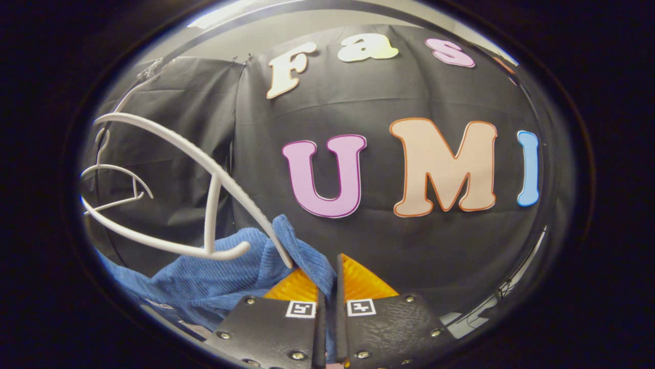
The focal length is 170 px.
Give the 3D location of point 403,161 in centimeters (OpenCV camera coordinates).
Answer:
(20.0, -8.4, 40.1)

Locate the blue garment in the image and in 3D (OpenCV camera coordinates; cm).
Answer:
(224, 266), at (-10.0, 8.5, 11.6)

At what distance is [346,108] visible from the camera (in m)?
0.447

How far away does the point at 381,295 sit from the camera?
0.228 ft

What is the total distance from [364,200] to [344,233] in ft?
0.470

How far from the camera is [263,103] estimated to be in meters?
0.584

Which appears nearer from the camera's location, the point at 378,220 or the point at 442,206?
the point at 442,206

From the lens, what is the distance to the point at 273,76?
0.548 meters

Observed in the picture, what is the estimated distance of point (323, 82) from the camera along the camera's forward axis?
46.3 centimetres

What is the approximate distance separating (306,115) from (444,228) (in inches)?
24.08

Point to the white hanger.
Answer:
(216, 173)

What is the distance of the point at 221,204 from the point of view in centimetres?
62.7

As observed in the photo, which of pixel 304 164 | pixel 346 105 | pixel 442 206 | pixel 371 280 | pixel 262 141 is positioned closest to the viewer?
pixel 371 280

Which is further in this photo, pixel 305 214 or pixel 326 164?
pixel 305 214

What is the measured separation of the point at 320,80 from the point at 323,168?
1.238 ft

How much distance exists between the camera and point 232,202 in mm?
676

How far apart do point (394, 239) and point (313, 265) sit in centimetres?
42.6

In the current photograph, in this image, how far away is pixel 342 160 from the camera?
0.471 m

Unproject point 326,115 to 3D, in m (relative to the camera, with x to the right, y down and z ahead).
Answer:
(-0.009, -0.269, 0.476)
